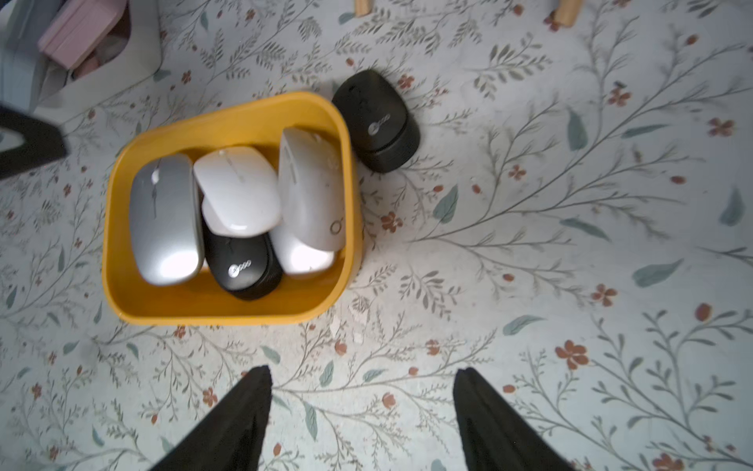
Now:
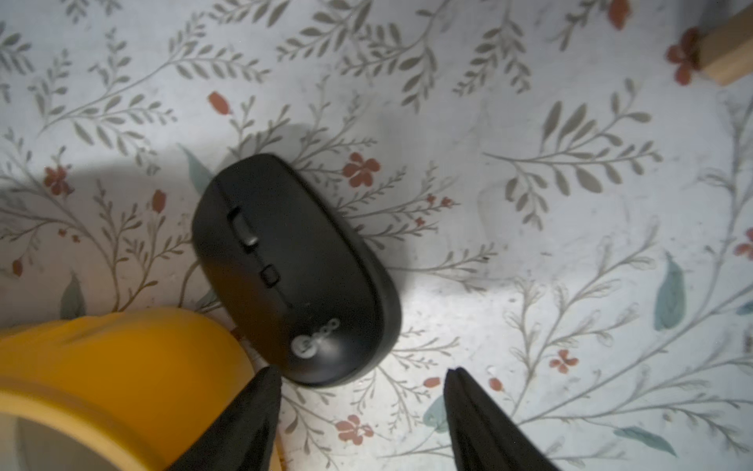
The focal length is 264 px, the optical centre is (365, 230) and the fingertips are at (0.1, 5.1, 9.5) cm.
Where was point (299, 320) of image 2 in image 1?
[373, 117]
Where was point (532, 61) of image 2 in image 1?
[482, 31]
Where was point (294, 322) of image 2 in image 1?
[371, 118]
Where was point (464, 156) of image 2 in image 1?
[453, 71]
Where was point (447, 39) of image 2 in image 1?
[445, 28]
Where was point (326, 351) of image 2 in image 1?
[381, 132]
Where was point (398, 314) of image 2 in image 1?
[419, 145]
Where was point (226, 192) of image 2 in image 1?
[350, 81]
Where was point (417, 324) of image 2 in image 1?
[430, 153]
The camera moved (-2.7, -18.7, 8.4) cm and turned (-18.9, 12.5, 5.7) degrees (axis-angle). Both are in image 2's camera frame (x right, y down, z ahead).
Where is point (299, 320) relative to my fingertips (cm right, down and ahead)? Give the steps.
Same point in image 1: (373, 117)
Lens distortion: small, but non-square pixels can throw off triangulation
Depth ≈ 10.5 cm
Right of the camera ≈ -2.6 cm
Down from the camera ≈ 3.3 cm
From the fingertips = (right, down, depth) − fingertips = (-2.6, 3.3, 10.5) − (0.1, 5.1, 9.5) = (-2.7, -1.8, 1.0) cm
Between the fingers? no
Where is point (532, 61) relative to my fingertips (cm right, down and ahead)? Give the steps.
Same point in image 1: (482, 31)
Lens distortion: small, but non-square pixels can throw off triangulation
Depth ≈ 10.4 cm
Right of the camera ≈ 6.6 cm
Down from the camera ≈ -6.2 cm
From the fingertips = (right, down, depth) − fingertips = (6.6, -6.2, 10.4) − (0.1, 5.1, 9.5) = (6.5, -11.3, 0.9) cm
Between the fingers? no
